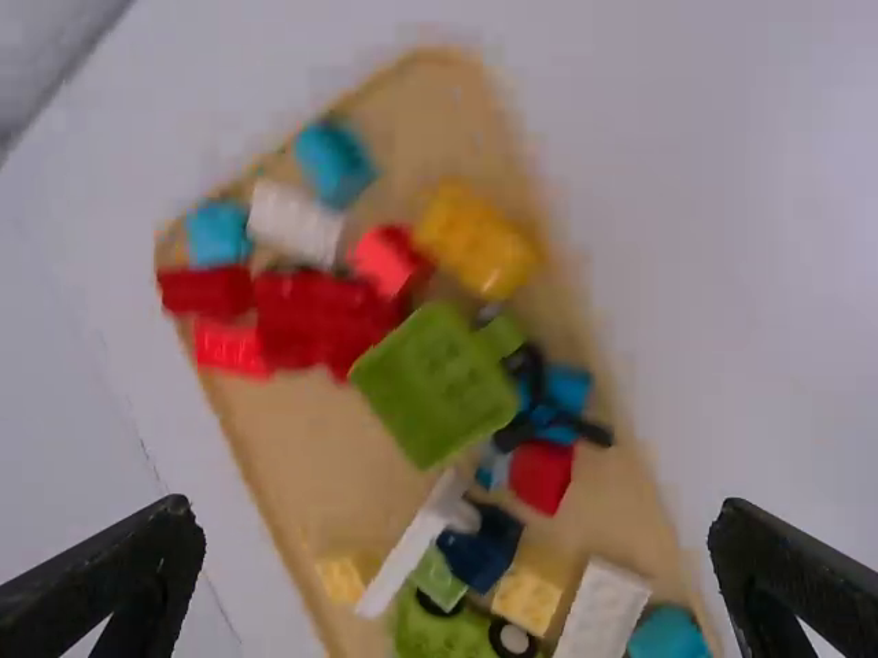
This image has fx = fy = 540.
How much jaw opening does the studded yellow block seen at 526,599 require?
a: 4.6 centimeters
b: 6.6 centimeters
c: 3.2 centimeters
d: 9.4 centimeters
c
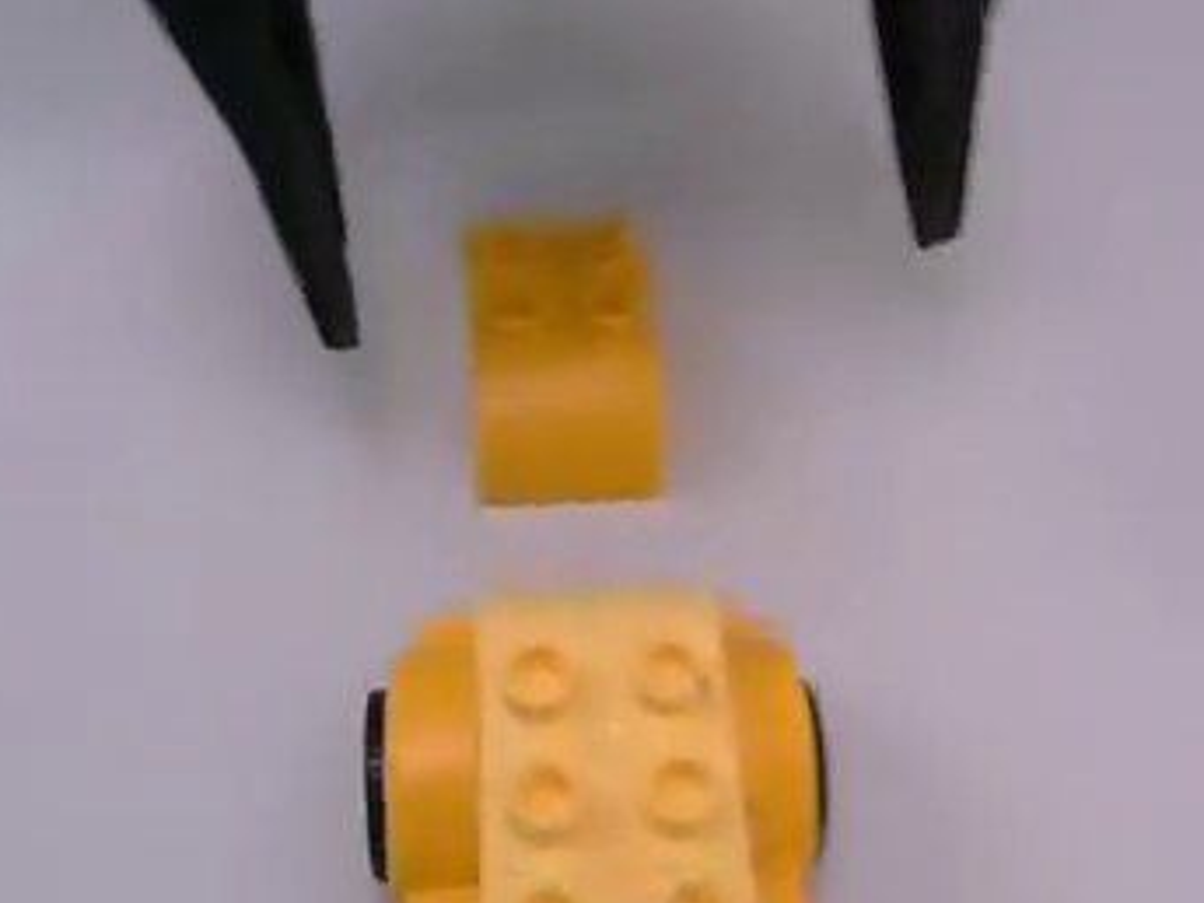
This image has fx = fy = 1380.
How much jaw opening does the yellow block seen at 558,292 require?
a: 3.0 centimeters
b: 2.0 centimeters
c: 6.9 centimeters
d: 4.6 centimeters
a
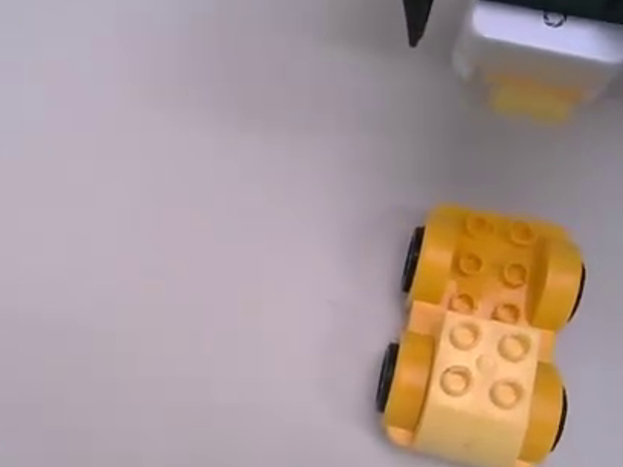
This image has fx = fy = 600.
How much jaw opening does the pale yellow block seen at 474,421 require?
3.2 centimeters
